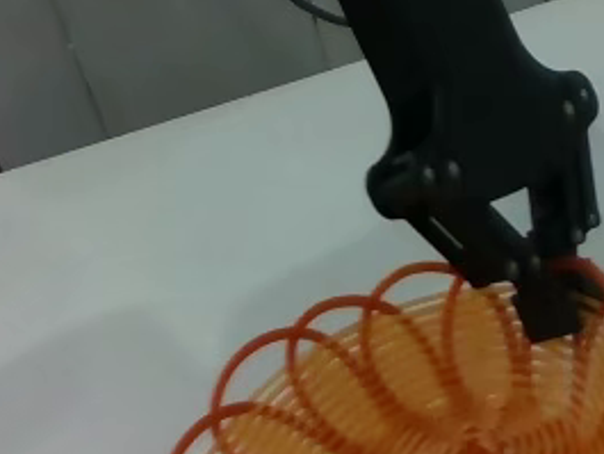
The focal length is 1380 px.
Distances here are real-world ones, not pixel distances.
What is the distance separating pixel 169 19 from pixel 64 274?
3.842 feet

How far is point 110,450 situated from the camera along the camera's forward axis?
52.5 cm

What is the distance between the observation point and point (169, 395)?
0.546 metres

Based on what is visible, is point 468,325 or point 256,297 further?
point 256,297

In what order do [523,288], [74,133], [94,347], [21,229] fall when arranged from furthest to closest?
[74,133] > [21,229] > [94,347] > [523,288]

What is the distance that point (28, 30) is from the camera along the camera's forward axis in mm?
1764

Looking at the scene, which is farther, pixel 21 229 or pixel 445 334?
pixel 21 229

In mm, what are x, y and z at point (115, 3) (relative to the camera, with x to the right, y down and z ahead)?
(-234, -282, 1763)

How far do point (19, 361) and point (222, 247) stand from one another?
103 mm

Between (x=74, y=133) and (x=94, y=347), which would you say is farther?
(x=74, y=133)

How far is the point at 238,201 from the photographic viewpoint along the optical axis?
672 mm

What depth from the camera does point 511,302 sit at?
0.438m

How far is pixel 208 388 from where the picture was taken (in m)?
0.543

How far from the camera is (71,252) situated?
2.194 ft

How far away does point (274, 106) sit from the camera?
0.760 m

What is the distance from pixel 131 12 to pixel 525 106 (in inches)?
55.71

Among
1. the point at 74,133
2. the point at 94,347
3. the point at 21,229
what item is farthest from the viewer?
the point at 74,133

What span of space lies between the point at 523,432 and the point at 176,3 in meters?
1.407

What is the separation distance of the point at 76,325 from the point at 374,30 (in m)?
0.258

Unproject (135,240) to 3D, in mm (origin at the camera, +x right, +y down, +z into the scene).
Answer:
(-79, 6, 665)

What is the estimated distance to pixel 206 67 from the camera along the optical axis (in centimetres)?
182.7

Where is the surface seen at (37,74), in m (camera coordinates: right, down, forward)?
(-0.335, -0.195, 1.794)

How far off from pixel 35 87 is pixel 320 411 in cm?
142.1
